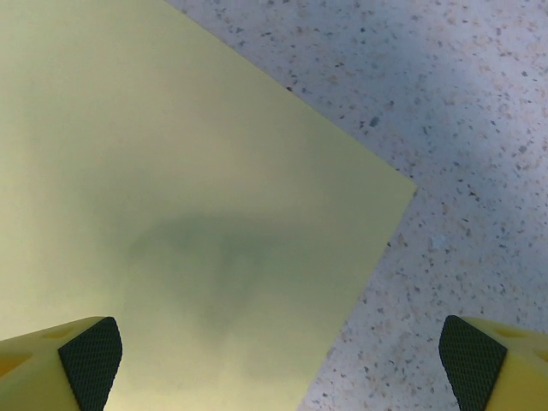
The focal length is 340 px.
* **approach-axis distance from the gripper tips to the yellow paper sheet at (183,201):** 5.0 centimeters
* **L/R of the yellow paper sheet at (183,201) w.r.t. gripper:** Left
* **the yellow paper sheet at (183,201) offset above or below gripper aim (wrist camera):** Up by 1.7 centimeters
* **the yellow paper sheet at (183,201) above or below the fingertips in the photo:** Above
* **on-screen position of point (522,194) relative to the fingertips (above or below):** Above
